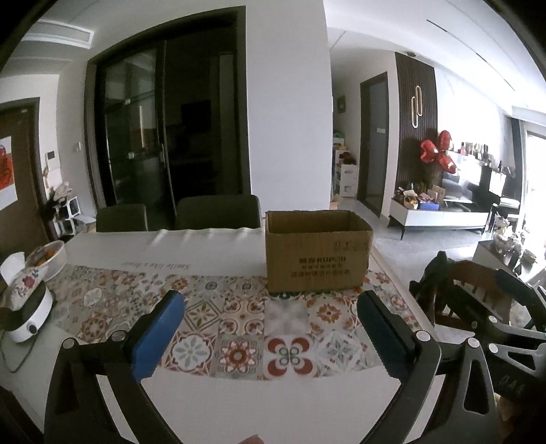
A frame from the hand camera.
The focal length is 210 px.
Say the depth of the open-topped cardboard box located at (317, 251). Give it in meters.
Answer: 0.421 meters
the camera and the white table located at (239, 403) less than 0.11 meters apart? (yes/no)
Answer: no
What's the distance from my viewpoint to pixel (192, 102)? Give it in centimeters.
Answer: 136.3 centimeters
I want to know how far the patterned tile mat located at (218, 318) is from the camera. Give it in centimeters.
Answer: 40.6 centimeters
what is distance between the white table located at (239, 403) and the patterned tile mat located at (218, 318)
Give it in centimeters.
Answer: 19.5 centimeters
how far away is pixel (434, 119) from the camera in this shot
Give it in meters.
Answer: 1.780 meters
